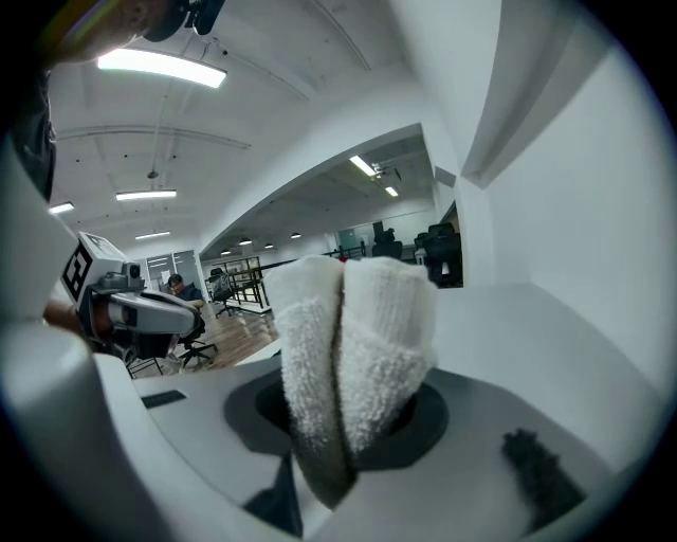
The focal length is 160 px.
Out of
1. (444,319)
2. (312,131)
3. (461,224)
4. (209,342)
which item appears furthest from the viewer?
(209,342)

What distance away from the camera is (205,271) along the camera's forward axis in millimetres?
5228

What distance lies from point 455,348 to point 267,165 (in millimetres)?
3191

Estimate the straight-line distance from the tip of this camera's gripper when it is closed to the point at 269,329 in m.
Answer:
2.704

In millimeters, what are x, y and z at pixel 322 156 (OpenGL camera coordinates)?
(-234, 1462, -1709)

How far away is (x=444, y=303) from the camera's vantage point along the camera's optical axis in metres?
0.558

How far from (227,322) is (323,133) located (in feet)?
12.740

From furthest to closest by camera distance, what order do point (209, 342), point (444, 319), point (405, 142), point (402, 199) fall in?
point (402, 199)
point (405, 142)
point (209, 342)
point (444, 319)

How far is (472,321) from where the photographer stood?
39.9 centimetres

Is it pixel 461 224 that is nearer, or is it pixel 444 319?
pixel 444 319

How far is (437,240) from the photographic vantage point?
6.070 feet

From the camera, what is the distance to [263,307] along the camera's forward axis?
338.1 cm

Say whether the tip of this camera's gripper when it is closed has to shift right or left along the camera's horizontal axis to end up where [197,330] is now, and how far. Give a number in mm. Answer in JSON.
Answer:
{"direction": "left", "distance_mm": 1887}

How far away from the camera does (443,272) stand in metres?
1.933

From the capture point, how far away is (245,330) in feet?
8.103

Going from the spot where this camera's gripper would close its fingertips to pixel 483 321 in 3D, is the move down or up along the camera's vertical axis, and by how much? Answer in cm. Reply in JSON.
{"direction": "down", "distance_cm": 9.2}

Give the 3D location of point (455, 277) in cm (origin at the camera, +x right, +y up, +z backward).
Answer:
(154.1, -5.8, -187.4)

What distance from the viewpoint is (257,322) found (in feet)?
9.121

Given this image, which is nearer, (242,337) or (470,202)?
(470,202)

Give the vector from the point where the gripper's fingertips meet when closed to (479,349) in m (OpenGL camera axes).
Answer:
(0.334, -0.127, -0.176)

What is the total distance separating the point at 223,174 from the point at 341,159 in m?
3.402

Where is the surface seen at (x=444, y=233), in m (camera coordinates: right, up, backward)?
(1.317, 0.510, -1.778)

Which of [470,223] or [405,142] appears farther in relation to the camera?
[405,142]

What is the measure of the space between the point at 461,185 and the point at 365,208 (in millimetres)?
4511

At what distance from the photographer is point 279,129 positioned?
6.413ft

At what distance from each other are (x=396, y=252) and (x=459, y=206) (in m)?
0.900

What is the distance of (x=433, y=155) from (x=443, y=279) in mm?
1536
